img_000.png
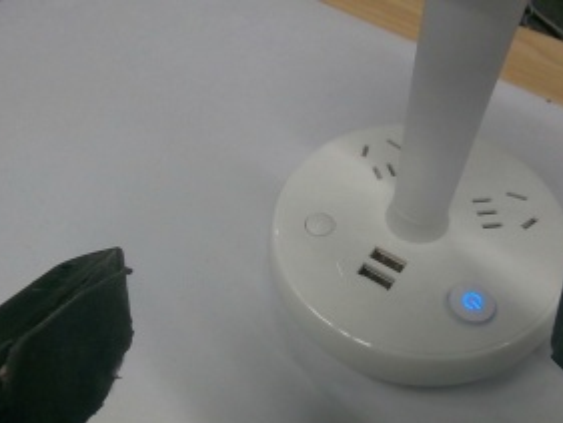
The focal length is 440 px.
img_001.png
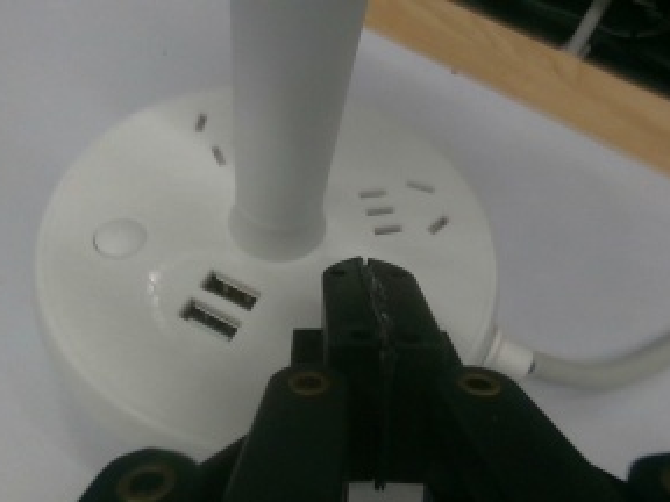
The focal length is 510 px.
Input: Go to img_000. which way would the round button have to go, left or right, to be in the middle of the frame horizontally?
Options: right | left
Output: left
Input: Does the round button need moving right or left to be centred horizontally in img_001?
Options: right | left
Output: right
